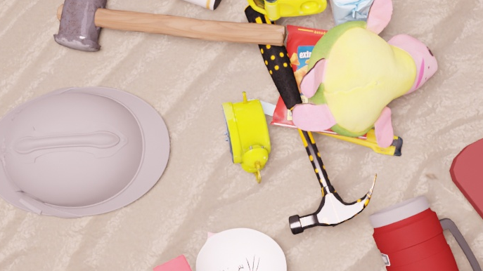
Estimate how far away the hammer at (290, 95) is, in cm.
83.4
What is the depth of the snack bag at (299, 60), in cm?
87.2
